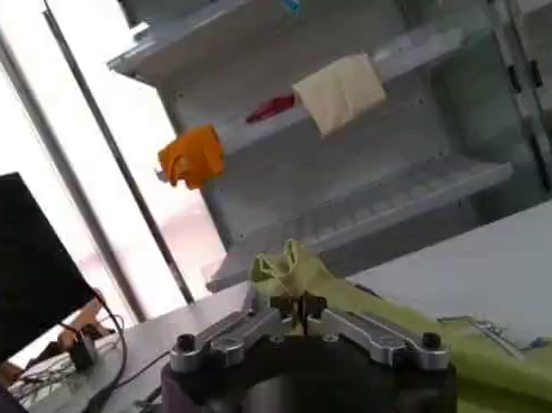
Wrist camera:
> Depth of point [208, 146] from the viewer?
101.1 cm
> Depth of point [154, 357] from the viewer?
60.2 cm
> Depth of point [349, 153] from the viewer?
135.0 cm
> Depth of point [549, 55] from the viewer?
121.7 cm
